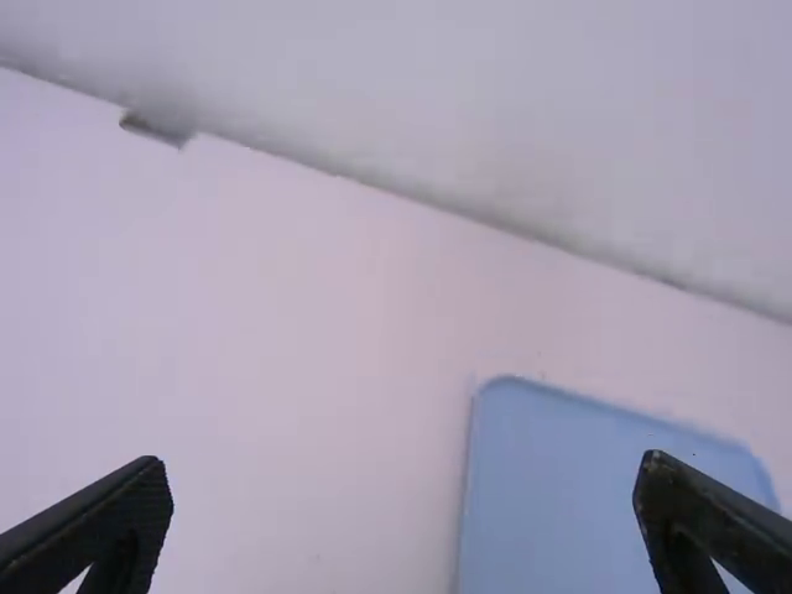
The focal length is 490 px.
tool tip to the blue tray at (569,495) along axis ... 0.196 m
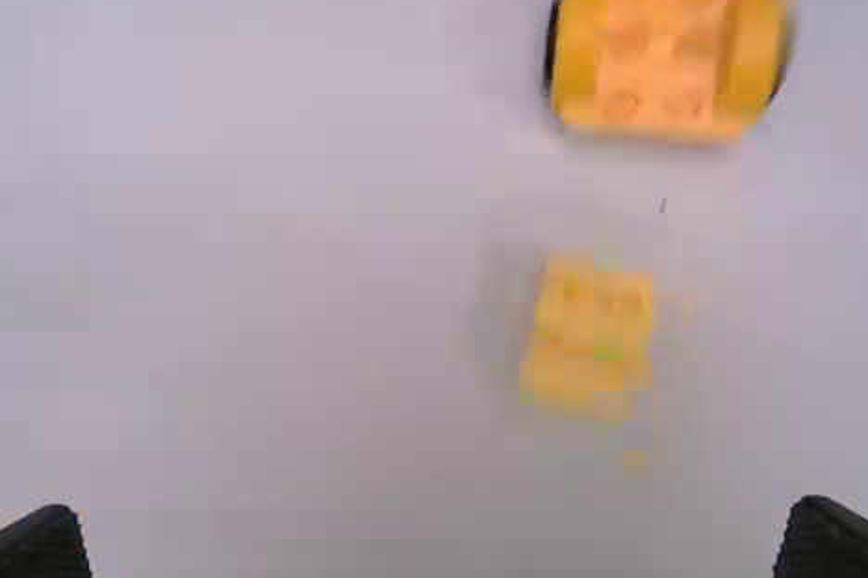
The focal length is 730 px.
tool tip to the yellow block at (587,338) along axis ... 0.109 m
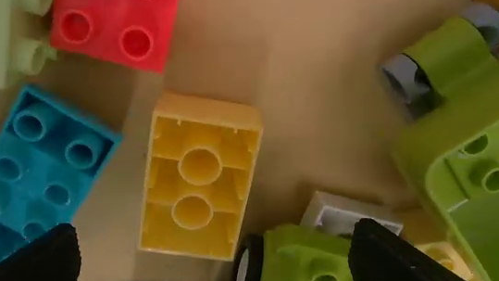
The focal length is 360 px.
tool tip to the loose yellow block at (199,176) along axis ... 0.022 m
